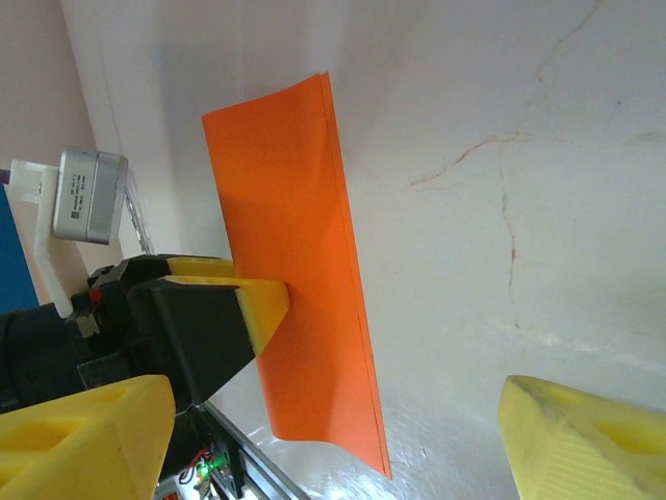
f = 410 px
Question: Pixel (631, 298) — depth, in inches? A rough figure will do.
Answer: About 4 inches

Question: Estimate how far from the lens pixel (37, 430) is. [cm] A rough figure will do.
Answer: About 7 centimetres

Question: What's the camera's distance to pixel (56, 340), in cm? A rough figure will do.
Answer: About 19 centimetres

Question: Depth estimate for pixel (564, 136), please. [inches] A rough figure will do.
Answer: About 4 inches

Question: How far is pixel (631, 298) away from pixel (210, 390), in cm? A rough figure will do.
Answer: About 17 centimetres

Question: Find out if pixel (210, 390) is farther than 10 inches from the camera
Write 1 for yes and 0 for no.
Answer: 0

